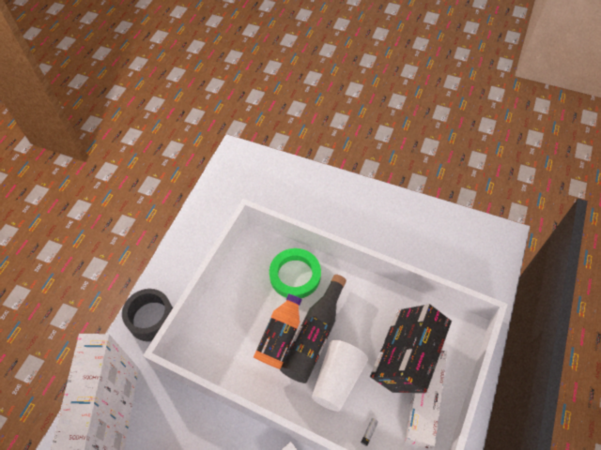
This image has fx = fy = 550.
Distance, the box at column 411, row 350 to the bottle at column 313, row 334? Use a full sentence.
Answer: The actual distance between the box at column 411, row 350 and the bottle at column 313, row 334 is close to 19.6 centimeters.
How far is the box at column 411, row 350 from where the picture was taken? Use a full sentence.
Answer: The box at column 411, row 350 appears at a camera distance of 100.2 centimeters.
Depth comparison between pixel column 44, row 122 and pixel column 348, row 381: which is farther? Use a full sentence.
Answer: Of pixel column 44, row 122 and pixel column 348, row 381, the one farther from the camera is pixel column 44, row 122.
